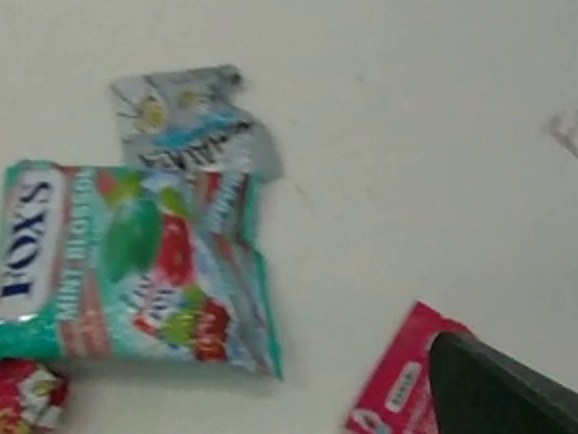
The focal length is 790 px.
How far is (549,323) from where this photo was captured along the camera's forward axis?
0.448 m

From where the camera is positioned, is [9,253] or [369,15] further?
[369,15]

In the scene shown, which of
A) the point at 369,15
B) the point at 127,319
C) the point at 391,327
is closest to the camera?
the point at 127,319

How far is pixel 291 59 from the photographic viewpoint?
522 mm

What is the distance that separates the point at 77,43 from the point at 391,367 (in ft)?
0.957

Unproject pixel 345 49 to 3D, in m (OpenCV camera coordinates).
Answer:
(0.035, -0.109, 0.528)

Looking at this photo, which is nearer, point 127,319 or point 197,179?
point 127,319

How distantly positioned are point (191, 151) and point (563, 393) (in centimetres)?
37.6

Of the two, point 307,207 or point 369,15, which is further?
point 369,15

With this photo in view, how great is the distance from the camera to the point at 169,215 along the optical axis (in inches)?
16.51

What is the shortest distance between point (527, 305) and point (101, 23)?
0.325 meters

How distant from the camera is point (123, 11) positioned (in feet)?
1.749

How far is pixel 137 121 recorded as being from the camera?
487mm

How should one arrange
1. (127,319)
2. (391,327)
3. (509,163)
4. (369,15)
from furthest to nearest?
(369,15) > (509,163) > (391,327) > (127,319)

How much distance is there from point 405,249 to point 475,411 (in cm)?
33.8

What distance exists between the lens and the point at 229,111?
482mm

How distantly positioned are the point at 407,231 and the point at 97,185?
0.181 m

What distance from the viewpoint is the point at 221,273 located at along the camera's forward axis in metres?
0.414

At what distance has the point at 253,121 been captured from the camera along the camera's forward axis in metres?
0.480

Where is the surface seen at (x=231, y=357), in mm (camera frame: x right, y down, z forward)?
(-29, 70, 389)

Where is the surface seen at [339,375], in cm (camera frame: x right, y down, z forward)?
(2.6, 8.6, 42.7)

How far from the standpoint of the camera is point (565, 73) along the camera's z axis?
1.737 feet

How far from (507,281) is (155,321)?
0.666 ft
